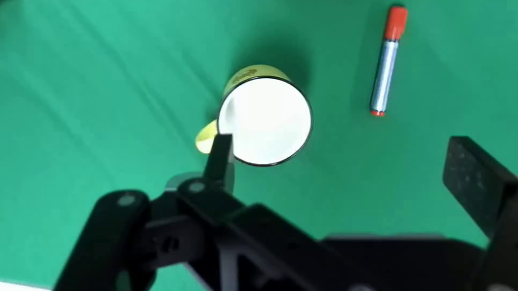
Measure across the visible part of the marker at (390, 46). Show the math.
True size ≈ 13.0 cm
Opposite edges: (374, 115), (400, 6)
Apparent size = √((400 − 374)² + (115 − 6)²) = 112 px
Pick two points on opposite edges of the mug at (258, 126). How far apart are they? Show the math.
True size ≈ 9.9 cm
Opposite edges: (239, 160), (287, 77)
Apparent size = √((287 − 239)² + (160 − 77)²) = 96 px
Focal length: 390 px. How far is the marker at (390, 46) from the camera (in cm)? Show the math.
Depth = focal length × true size / apparent size = 390 × 13.0 / 112 = 45.3 cm
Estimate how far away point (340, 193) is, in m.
0.53
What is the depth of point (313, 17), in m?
0.45
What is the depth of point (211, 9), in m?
0.44
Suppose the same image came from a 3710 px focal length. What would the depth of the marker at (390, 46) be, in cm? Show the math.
Depth = focal length × true size / apparent size = 3710 × 13.0 / 112 = 430.6 cm
